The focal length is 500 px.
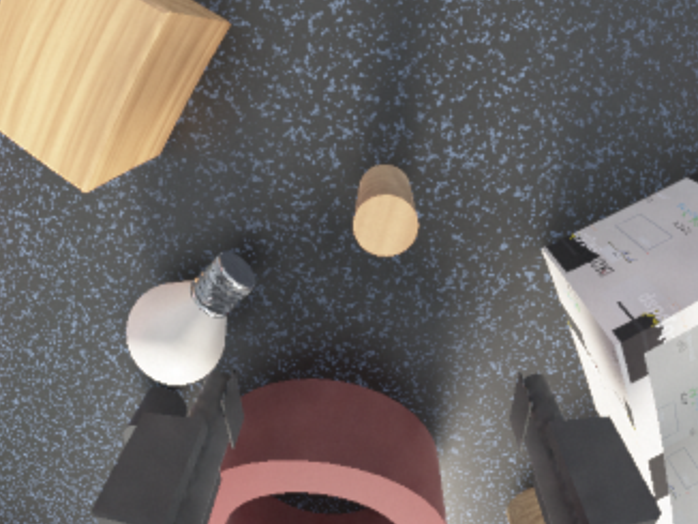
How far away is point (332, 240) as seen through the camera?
7.09 inches

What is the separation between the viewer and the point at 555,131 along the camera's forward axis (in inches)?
6.24

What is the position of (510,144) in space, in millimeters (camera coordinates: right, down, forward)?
(56, -41, 162)

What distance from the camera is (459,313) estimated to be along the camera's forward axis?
0.189 meters

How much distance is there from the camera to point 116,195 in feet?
0.585

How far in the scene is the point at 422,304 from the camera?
0.618ft

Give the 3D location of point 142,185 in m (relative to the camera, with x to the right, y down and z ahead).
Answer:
(-0.079, -0.028, 0.176)

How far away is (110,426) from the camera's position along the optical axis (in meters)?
0.228

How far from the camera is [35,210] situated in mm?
183

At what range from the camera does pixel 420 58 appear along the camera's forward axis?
0.500 feet

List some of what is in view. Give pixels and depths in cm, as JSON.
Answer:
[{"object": "cube", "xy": [90, 60], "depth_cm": 10.7}, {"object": "bulb", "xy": [187, 321], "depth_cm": 16.2}, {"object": "cylinder", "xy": [384, 212], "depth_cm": 13.4}]
